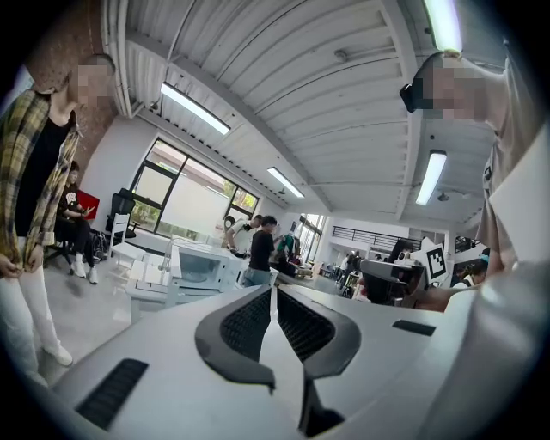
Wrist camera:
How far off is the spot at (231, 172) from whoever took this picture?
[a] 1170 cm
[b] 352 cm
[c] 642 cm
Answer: [b]
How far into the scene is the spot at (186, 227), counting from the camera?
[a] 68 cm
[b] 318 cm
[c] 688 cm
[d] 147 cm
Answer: [b]
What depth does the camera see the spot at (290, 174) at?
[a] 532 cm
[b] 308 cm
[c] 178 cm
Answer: [b]
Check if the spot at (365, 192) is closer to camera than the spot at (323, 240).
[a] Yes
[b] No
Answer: [a]
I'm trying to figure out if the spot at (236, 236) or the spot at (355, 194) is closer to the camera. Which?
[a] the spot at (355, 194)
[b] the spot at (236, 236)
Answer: [b]
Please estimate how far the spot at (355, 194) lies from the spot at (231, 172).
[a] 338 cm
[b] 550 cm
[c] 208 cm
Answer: [a]
